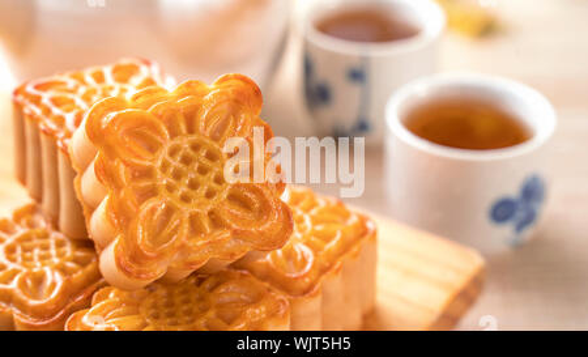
[request] Distance from camera: which is greater, the golden brown mooncake at (175, 182) or the teacup rim at (473, 83)?
[reply] teacup rim
[request] What length does the teacup rim at (473, 83) have? I need it in cm.
[reply] 7.0
[request] I'd like to know the width of the golden brown mooncake at (175, 182). I need it in cm.
[reply] 6.2
[request] is the small white teacup at (468, 175) over 3.1 centimetres wide
Return a boolean.
[reply] True
